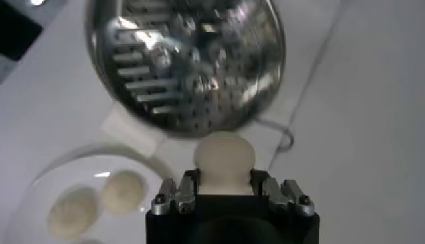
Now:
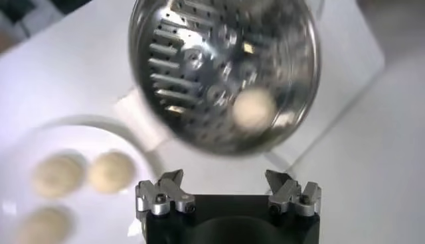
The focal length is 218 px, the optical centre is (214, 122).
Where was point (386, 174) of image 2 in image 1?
[364, 170]
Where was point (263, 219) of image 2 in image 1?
on the gripper
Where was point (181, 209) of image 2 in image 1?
on the gripper
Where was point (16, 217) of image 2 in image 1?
out of view
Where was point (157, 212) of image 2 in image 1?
on the gripper
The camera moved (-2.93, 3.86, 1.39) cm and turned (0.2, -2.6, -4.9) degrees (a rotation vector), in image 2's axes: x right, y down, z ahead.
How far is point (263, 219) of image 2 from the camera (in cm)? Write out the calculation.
Same point in image 1: it moves with the camera, so can't triangulate
Estimated depth: about 13.9 cm
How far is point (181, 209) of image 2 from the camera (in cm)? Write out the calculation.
Same point in image 1: it moves with the camera, so can't triangulate
Estimated depth: about 14.4 cm
